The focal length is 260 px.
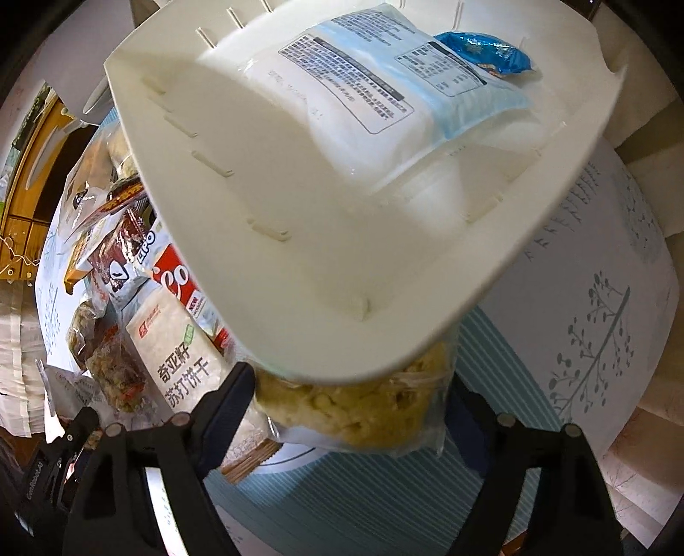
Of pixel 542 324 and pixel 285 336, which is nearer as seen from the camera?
pixel 285 336

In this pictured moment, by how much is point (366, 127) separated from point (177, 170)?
0.084 m

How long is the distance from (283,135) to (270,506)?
0.242 m

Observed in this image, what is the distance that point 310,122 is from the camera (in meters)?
0.117

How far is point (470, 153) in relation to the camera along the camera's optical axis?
0.112 metres

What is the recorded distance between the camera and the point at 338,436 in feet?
0.309

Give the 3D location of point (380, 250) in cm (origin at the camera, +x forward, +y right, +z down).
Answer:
(11.8, 1.7, -2.0)

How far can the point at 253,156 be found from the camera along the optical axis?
0.130m

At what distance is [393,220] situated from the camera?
0.117 m

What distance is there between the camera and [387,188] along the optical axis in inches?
4.53

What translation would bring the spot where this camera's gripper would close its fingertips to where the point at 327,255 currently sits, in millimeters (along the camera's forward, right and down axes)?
(-9, -8, -55)

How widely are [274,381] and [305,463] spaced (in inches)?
2.71

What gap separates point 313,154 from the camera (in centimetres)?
12.5

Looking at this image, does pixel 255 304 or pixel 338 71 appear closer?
pixel 255 304

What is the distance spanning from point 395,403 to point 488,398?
0.065 m

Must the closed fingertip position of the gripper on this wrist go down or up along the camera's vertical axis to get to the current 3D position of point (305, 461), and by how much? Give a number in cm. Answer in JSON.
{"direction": "down", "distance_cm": 6.2}

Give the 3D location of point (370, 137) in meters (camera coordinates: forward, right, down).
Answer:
(0.104, 0.013, -0.072)

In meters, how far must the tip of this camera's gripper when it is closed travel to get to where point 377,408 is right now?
0.039

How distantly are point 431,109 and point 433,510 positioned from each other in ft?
0.751

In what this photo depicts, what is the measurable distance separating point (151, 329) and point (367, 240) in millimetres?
143

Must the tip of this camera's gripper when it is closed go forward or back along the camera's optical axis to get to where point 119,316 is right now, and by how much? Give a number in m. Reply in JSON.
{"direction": "forward", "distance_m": 0.029}

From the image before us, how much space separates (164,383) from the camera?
0.437ft

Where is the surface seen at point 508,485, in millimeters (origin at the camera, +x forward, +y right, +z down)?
(43, 42, 48)

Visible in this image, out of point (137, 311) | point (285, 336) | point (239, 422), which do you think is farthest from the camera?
point (137, 311)

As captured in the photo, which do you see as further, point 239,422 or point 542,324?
point 542,324

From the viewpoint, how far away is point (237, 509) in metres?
0.140

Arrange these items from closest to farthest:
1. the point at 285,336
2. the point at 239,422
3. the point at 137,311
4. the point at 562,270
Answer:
the point at 285,336, the point at 239,422, the point at 562,270, the point at 137,311
